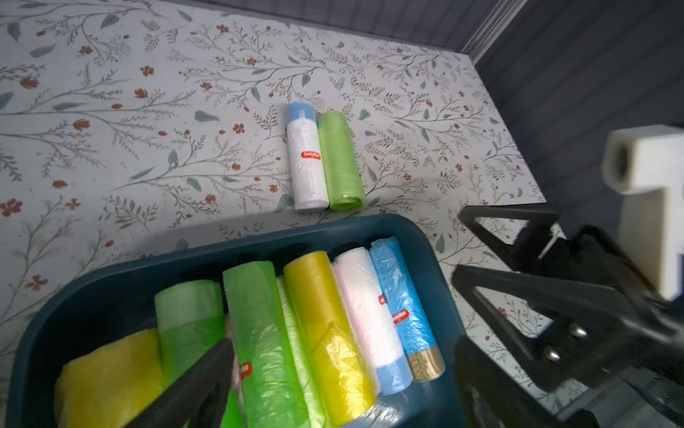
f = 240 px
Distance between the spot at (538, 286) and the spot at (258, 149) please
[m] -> Close to 0.332m.
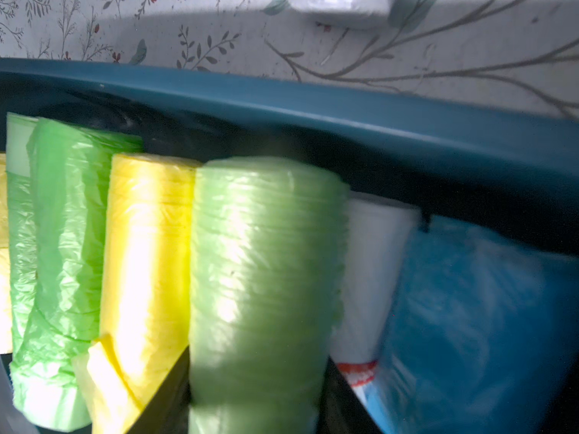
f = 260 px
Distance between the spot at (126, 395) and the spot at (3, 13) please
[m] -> Close to 0.469m.
